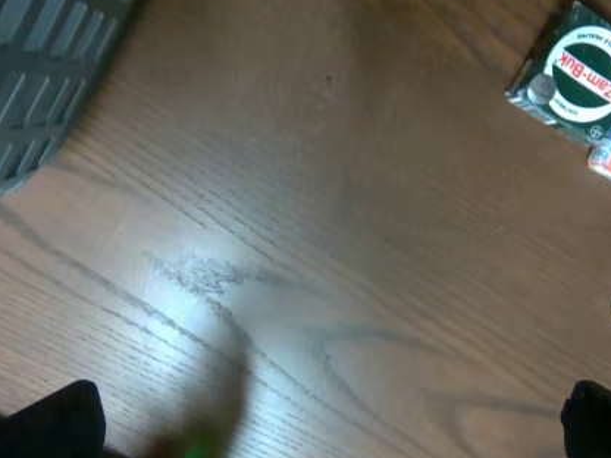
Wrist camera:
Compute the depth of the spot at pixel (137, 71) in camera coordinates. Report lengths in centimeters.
31.0 cm
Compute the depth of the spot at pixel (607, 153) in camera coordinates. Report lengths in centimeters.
29.3 cm
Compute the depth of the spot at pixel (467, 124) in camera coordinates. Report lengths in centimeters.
31.2 cm
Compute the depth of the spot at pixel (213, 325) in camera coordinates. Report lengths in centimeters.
34.4 cm
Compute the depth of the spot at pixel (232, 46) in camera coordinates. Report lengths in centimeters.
30.6 cm
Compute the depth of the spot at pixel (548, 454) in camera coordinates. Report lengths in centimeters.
36.1 cm
